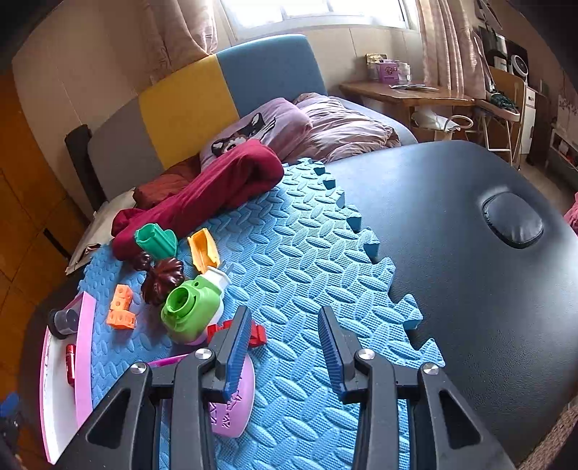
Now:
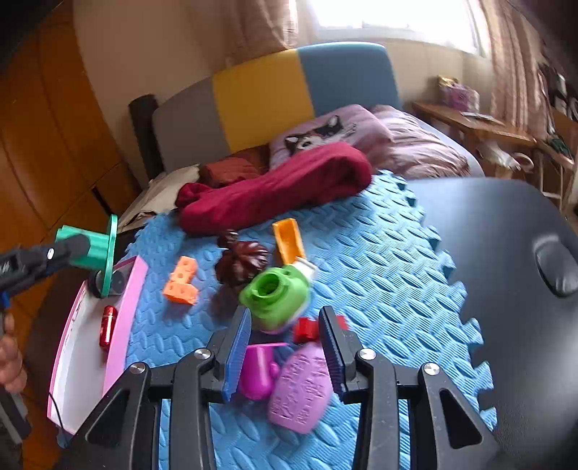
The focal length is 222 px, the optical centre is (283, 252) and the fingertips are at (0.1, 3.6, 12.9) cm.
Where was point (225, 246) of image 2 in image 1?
[142, 269]
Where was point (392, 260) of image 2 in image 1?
[307, 250]
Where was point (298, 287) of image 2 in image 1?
[209, 296]
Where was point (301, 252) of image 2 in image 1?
[213, 260]
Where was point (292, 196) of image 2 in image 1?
[205, 205]
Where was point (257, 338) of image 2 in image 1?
[181, 350]
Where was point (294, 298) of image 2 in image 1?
[206, 308]
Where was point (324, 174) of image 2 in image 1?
[230, 177]
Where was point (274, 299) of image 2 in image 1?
[186, 312]
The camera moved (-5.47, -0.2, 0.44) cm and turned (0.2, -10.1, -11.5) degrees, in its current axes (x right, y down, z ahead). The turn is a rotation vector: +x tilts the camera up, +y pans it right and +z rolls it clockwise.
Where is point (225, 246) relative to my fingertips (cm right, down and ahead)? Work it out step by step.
Same point in image 1: (142, 269)
Lens distortion: too large to triangulate
Depth by eye ≈ 21.7 cm
Right of the camera ≈ -5.9 cm
Down from the camera ≈ -0.6 cm
Offset = (right, down, depth) − fingertips = (-5.9, -0.6, 21.7) − (0.1, 3.6, 12.9) = (-6.0, -4.2, 8.8) cm
Would the fingertips close on that exact spot? no
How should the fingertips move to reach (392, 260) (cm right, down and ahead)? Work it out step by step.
Same point in image 1: (307, 250)
Lens distortion: too large to triangulate
Depth by eye ≈ 22.7 cm
Right of the camera ≈ 12.2 cm
Down from the camera ≈ 0.9 cm
Offset = (right, down, depth) − fingertips = (12.2, 0.9, 22.7) − (0.1, 3.6, 12.9) = (12.1, -2.7, 9.8) cm
Would the fingertips close on that exact spot? no
